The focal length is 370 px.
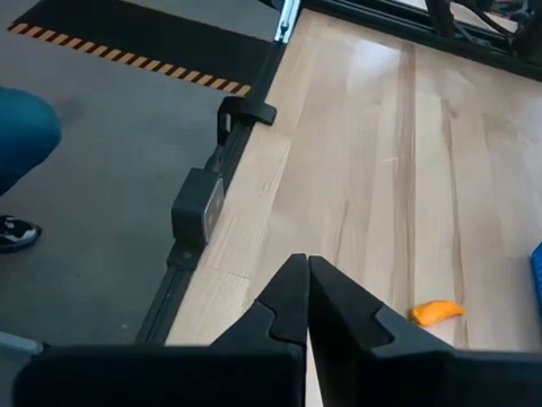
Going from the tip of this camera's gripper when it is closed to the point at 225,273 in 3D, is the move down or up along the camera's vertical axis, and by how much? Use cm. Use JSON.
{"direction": "down", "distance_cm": 3.7}

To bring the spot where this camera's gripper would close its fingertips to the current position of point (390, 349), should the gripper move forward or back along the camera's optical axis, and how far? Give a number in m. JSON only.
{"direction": "back", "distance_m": 0.053}

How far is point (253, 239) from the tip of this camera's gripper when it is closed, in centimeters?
21.3

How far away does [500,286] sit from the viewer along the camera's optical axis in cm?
33.5

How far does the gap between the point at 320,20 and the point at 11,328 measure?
3.608 feet

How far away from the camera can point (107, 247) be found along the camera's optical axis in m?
1.177

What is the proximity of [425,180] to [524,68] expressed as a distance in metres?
0.325

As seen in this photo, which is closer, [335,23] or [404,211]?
[404,211]

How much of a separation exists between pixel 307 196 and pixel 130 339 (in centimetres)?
89.0

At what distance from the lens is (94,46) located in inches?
66.86

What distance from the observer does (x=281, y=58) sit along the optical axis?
480 millimetres

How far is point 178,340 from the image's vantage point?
26.3 cm

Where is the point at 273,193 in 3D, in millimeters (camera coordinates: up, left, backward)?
(9, -3, -352)

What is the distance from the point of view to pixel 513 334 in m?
0.309

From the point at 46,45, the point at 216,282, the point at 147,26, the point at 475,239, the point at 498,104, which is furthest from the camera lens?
the point at 147,26

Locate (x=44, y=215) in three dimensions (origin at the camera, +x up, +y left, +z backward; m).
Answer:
(-0.039, 0.744, -1.206)

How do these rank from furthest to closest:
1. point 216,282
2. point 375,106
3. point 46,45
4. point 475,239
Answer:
1. point 46,45
2. point 375,106
3. point 475,239
4. point 216,282

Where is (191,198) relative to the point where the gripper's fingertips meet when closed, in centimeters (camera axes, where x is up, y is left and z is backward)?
(2.3, 7.1, -16.3)

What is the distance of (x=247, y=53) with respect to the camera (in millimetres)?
1862

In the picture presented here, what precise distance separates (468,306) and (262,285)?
182 millimetres

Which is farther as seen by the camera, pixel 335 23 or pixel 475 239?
pixel 335 23

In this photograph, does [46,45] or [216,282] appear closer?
[216,282]

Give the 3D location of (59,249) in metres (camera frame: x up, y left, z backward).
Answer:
(-0.144, 0.665, -1.151)

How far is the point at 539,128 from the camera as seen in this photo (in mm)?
491

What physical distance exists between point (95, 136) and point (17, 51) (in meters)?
0.609

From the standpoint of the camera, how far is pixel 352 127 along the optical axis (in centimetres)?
42.5

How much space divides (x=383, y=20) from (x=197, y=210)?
0.462 m
